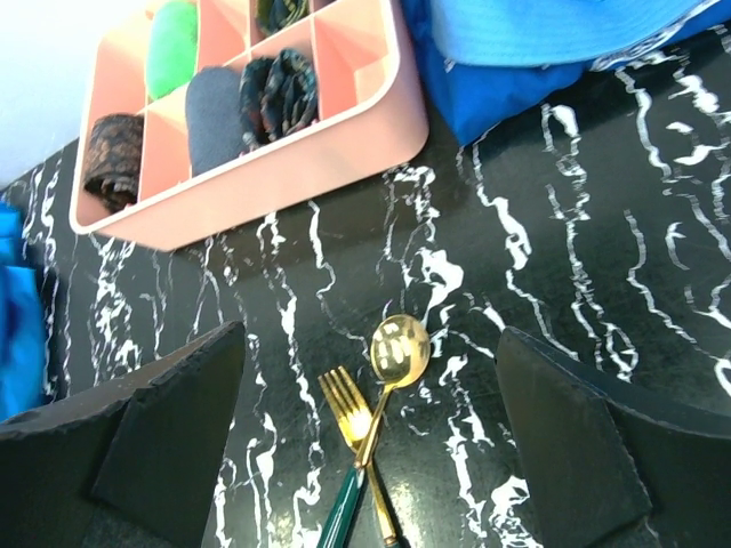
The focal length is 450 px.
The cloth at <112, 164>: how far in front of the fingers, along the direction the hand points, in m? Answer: Roughly 0.231 m.
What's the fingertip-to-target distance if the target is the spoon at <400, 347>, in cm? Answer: Estimated at 12.7 cm.
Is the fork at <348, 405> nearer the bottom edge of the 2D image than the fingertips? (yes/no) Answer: Yes.
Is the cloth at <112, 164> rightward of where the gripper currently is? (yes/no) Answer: No.
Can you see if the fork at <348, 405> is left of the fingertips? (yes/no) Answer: Yes.
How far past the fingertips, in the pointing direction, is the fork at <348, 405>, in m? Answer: 0.049 m.
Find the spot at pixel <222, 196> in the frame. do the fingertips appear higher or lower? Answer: The fingertips are lower in the frame.
